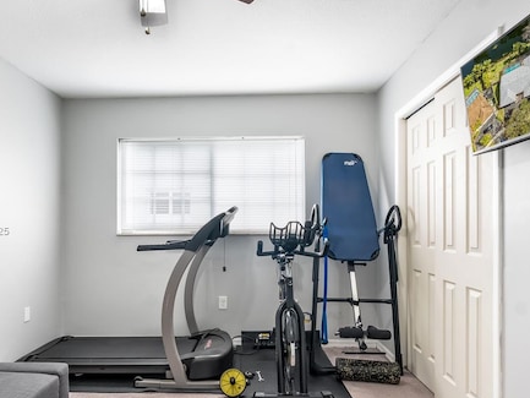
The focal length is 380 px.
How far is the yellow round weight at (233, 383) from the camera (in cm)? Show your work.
Edge pixels: (232, 367), (232, 397)
True span ~ 19.9 cm
Span in pixels = 397 - 367 = 30 px
Distance = focal length * true span / span in pixels = 380 * 19.9 / 30 = 252.1 cm
